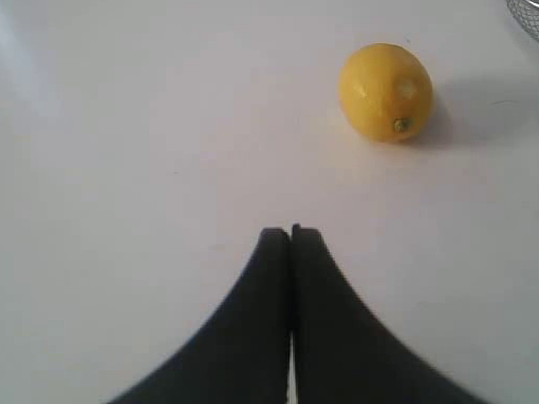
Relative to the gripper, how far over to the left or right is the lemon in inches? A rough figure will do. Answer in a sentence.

My estimate is 2 inches to the right.

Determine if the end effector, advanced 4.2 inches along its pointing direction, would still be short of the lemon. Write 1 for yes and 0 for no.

1

